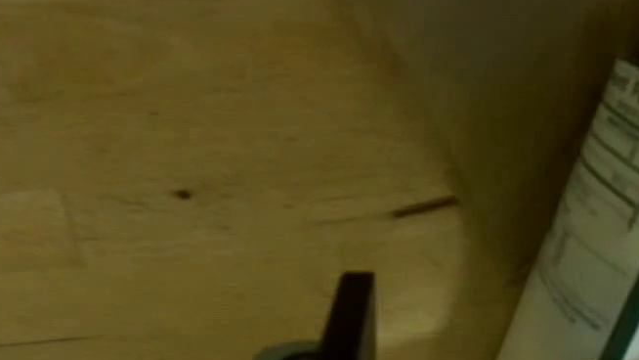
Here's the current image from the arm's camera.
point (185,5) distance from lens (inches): 7.1
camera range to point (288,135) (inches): 7.6
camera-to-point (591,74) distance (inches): 7.3
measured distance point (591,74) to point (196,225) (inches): 4.5
